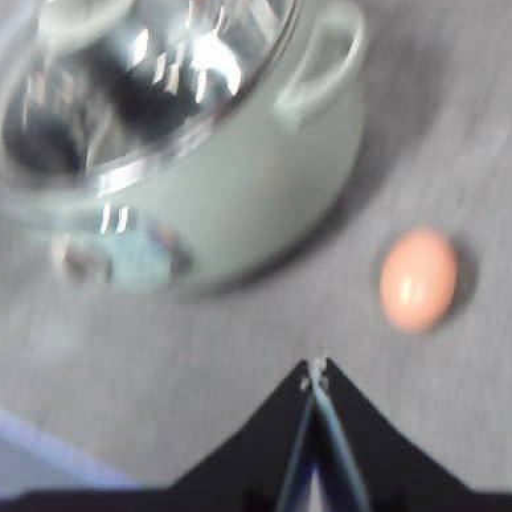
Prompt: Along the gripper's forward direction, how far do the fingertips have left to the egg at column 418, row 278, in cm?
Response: 19.1

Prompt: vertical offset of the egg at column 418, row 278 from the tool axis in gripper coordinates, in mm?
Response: down by 57

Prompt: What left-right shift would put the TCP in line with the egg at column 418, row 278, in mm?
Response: right by 58

